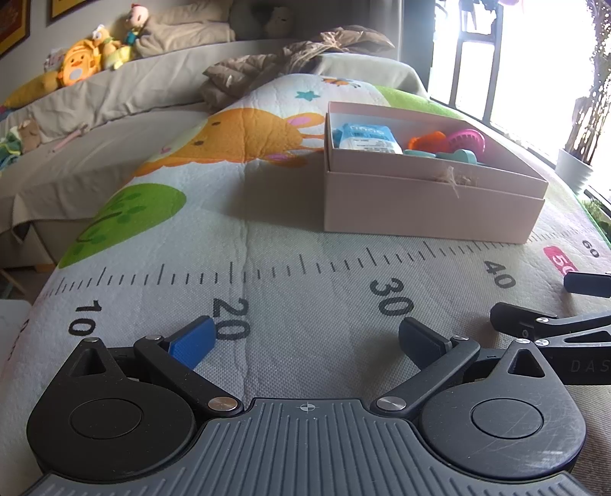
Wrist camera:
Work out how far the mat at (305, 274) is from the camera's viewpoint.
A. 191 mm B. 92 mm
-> A
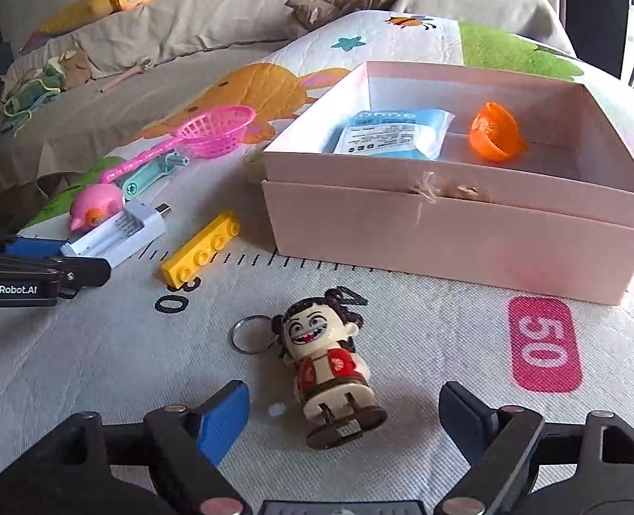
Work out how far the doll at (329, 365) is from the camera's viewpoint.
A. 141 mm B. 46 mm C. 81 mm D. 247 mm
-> A
